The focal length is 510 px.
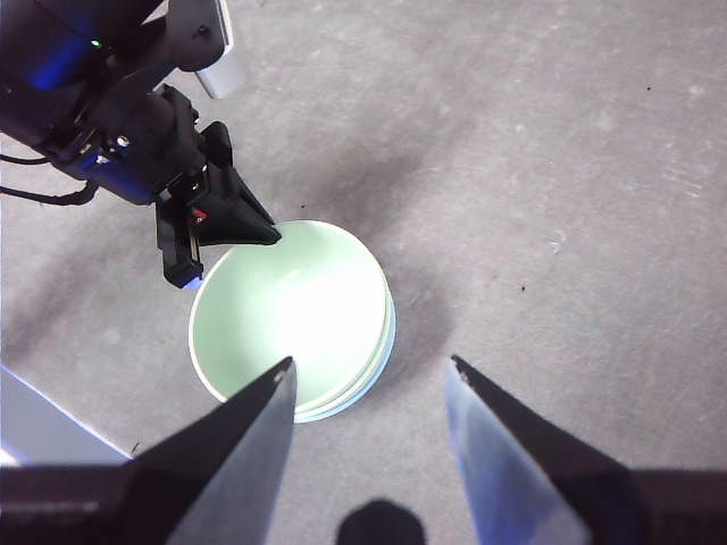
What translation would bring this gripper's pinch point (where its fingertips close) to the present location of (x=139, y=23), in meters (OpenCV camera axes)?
(-0.113, -0.146, 0.116)

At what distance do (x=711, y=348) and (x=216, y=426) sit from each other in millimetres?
380

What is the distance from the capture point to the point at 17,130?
25.3 centimetres

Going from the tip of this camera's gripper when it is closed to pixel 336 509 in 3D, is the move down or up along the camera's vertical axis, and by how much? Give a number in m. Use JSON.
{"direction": "down", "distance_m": 0.139}

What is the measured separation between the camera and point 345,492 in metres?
0.360

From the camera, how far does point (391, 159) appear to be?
491mm

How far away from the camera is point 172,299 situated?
1.513 feet

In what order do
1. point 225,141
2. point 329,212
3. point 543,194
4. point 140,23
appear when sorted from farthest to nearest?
1. point 329,212
2. point 543,194
3. point 225,141
4. point 140,23

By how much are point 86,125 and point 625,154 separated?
0.409 metres

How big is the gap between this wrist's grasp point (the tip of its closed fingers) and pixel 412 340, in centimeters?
27.2

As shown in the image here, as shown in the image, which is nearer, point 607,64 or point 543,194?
point 543,194

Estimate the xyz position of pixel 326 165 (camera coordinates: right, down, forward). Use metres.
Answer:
(-0.045, -0.104, 0.501)

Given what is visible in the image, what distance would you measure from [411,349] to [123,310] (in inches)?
10.46

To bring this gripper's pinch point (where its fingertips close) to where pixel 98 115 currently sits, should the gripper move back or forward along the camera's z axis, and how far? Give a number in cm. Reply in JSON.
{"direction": "forward", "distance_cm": 13.1}

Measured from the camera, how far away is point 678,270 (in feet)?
1.282

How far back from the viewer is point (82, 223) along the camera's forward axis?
0.524 m

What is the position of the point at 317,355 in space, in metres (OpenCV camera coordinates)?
(-0.041, 0.064, 0.384)

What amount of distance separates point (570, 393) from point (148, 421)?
1.062ft

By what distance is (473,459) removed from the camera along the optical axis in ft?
0.356

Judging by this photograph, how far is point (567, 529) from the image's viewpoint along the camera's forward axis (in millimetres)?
71

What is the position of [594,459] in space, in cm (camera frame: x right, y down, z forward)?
(3.6, 3.1, 8.4)

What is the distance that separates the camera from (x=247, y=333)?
14.83 inches

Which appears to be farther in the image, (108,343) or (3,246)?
(3,246)

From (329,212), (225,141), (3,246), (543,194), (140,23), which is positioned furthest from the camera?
(3,246)

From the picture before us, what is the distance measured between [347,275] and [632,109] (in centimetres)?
30.9

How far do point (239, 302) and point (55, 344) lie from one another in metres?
0.208
